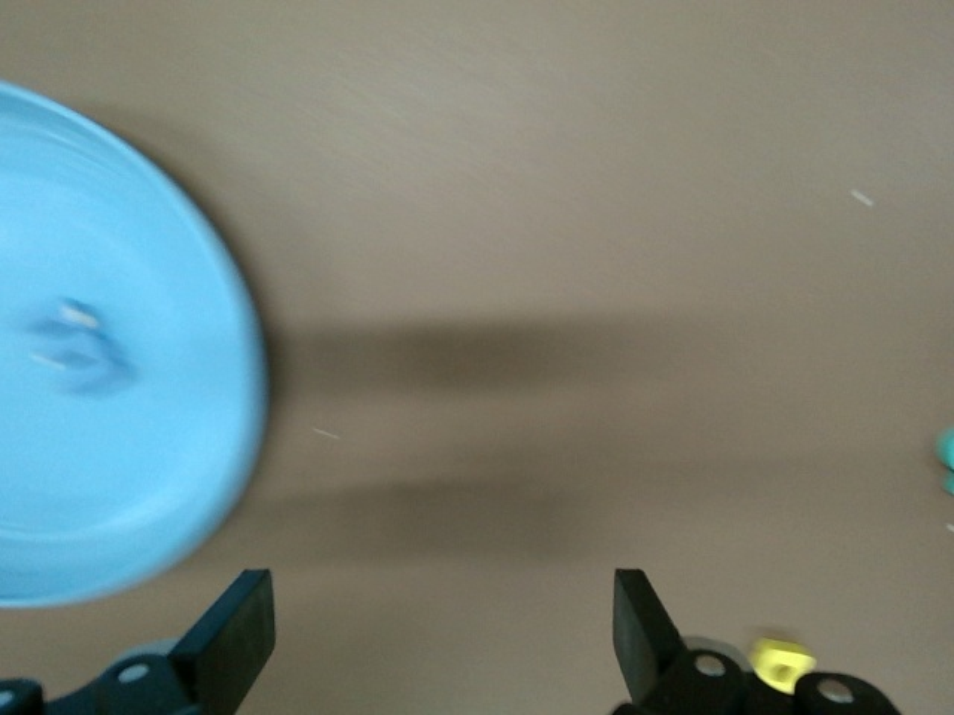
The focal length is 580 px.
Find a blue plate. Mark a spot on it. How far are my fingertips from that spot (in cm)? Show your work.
Where the fingertips would meet: at (445, 582), depth ≈ 16.4 cm
Blue plate: at (103, 404), depth ≈ 23.3 cm
Ahead = object depth - fingertip depth = 23.3 - 16.4 = 6.9 cm
Right of the fingertips ≈ -14.3 cm
Down from the fingertips ≈ -4.6 cm
Straight-line distance = sqrt(ahead^2 + right^2 + down^2) = sqrt(6.9^2 + (-14.3)^2 + (-4.6)^2) = 16.5 cm
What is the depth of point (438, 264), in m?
0.236
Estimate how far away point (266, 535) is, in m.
0.257
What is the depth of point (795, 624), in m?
0.285
